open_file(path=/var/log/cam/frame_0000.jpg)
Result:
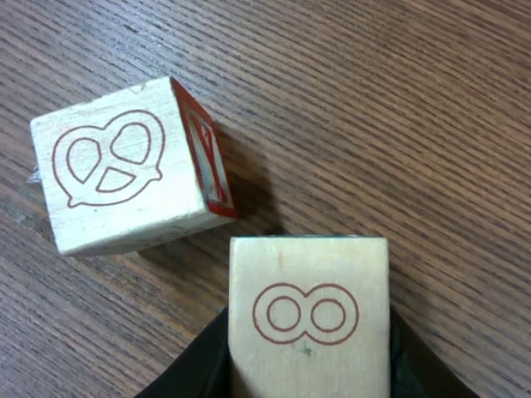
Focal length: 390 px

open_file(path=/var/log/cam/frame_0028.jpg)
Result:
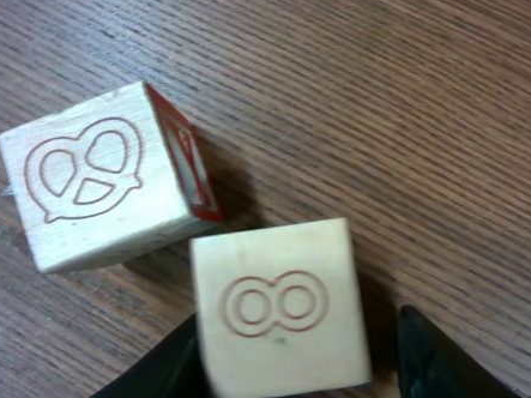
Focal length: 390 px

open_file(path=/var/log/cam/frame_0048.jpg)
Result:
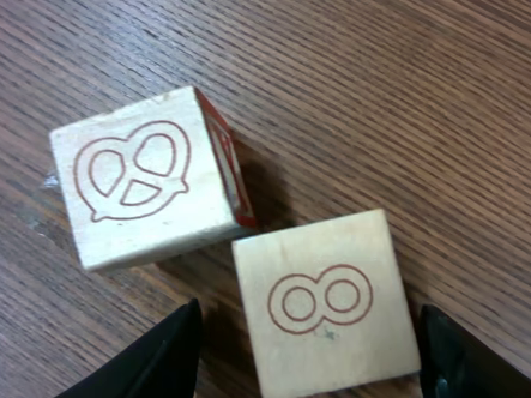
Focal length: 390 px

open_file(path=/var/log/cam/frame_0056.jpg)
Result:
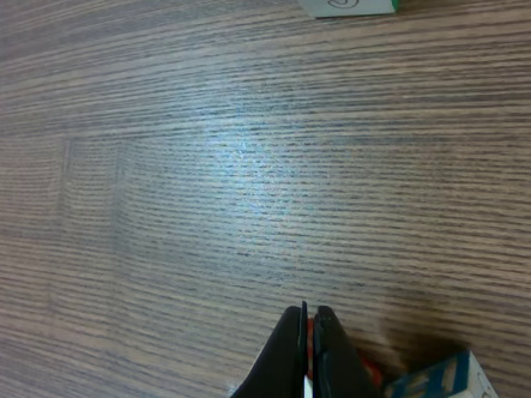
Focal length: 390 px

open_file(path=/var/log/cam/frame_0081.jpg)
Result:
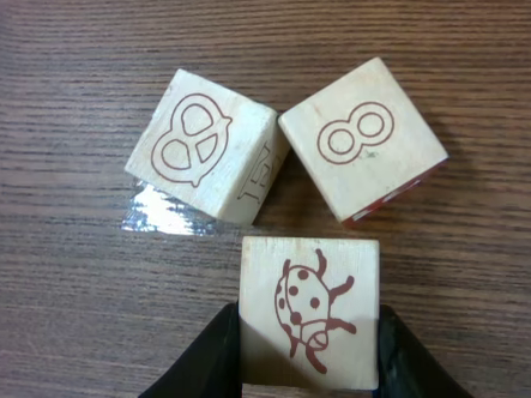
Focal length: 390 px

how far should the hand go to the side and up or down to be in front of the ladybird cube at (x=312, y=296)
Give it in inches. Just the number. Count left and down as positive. [0.0, -0.6]
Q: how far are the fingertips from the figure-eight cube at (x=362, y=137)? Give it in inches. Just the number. 1.9
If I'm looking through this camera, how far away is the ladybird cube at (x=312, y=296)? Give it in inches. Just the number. 3.3
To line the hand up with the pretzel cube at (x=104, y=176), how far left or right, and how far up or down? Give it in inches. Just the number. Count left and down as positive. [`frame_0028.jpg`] [1.5, -1.6]
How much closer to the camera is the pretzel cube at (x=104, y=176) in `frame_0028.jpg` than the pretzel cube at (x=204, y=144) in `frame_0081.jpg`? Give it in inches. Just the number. 0.9
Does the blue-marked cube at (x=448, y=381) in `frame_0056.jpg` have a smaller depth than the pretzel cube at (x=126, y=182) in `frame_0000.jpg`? Nope
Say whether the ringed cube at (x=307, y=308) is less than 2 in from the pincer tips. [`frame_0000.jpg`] Yep
